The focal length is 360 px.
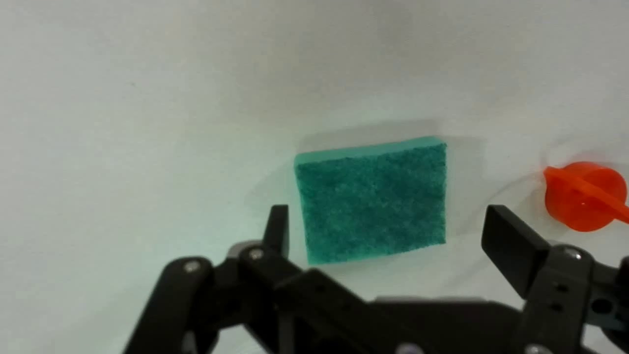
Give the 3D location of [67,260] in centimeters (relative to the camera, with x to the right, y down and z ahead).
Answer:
(-14.8, 4.9, 21.4)

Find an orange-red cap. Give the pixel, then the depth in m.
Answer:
[584,196], 0.211 m

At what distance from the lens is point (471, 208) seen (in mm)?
227

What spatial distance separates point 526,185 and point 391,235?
0.317ft

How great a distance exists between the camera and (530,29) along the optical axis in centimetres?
19.5

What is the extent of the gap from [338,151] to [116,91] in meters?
0.121

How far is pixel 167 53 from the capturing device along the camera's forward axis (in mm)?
183

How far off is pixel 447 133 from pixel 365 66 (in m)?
0.063

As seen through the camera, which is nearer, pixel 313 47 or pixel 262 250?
pixel 262 250

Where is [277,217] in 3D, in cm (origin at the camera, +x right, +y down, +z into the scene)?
(-1.5, 1.5, 14.2)

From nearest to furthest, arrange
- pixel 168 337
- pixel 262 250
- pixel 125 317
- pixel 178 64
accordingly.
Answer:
pixel 168 337
pixel 262 250
pixel 178 64
pixel 125 317

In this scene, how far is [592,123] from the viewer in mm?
216

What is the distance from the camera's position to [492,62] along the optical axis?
199 mm

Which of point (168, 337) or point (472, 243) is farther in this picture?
point (472, 243)

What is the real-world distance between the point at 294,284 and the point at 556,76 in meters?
0.200

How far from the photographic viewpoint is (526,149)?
218mm

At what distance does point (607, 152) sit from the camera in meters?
0.223

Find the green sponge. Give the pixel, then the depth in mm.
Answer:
(373, 202), 195 mm

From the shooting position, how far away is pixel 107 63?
182mm
